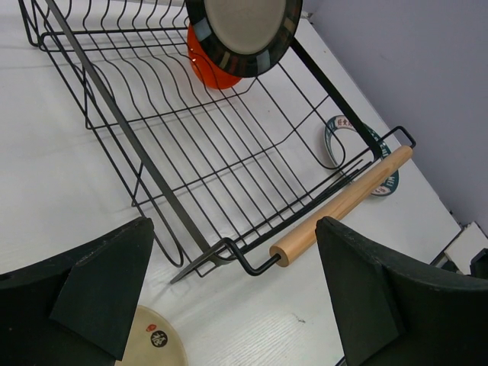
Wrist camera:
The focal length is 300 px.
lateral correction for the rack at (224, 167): Left
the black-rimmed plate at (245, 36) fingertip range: 36 cm
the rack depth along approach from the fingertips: 24 cm
